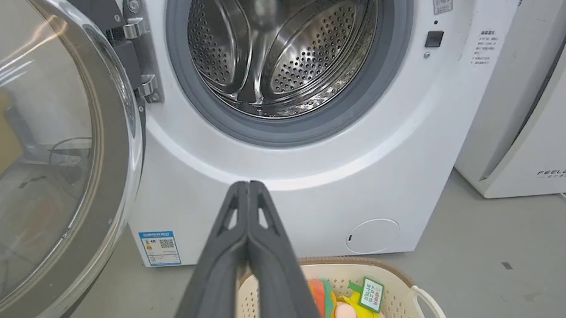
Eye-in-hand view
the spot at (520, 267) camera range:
0.706 m
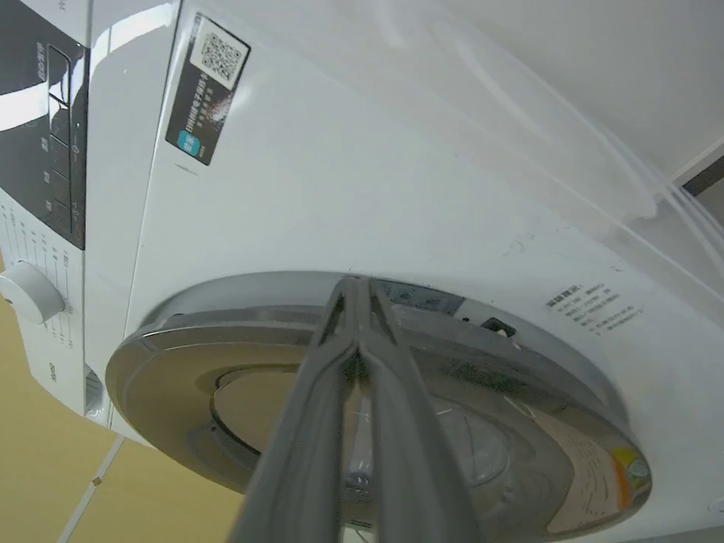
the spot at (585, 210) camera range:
0.200 m
